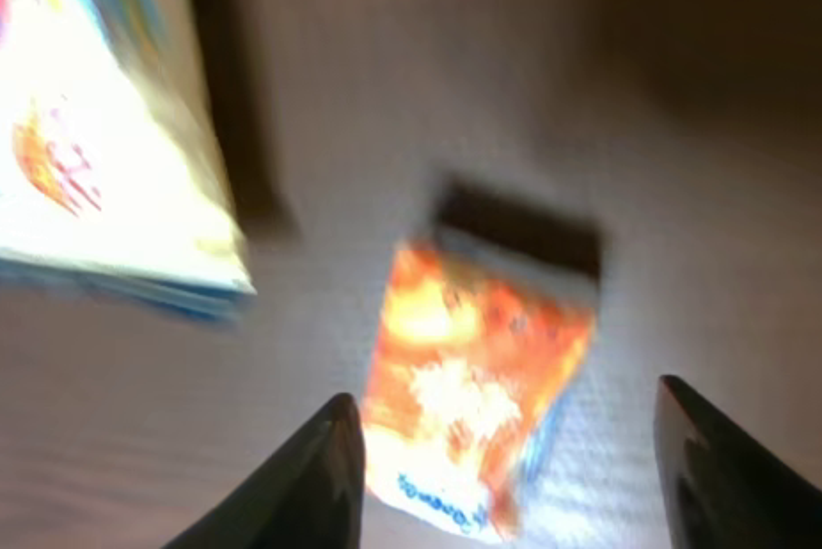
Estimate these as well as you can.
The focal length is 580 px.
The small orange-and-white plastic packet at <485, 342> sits 4.5 centimetres from the gripper's fingertips.
